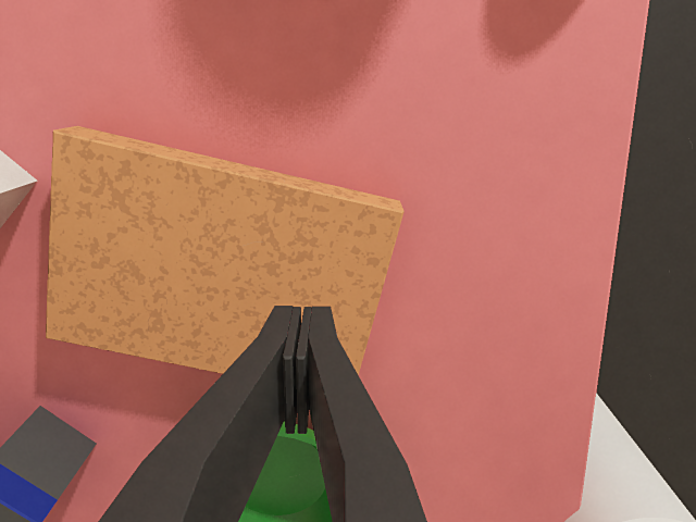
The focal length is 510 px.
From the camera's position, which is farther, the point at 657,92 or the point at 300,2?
the point at 657,92

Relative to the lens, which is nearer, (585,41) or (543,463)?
(585,41)

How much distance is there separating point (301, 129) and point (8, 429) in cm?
22.8

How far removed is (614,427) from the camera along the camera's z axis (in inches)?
13.78

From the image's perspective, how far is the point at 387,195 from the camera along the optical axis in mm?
232

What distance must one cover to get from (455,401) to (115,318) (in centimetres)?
17.3

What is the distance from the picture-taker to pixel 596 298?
0.249 metres

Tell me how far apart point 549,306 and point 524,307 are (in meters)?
0.012

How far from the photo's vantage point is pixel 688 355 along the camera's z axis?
3.540 feet

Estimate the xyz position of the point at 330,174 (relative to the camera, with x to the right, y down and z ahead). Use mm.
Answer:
(-8, -39, 229)

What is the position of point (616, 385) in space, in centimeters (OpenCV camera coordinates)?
(58.1, 27.0, 110.5)

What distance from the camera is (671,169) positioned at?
94.6 centimetres

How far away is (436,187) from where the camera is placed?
0.231 meters

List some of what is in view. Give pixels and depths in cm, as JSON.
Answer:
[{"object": "box", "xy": [202, 250], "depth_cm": 21.9}]

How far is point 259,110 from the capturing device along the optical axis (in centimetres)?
22.0

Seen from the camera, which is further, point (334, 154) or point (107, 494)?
point (107, 494)

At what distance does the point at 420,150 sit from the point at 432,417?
0.141m

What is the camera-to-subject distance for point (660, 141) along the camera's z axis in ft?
3.050
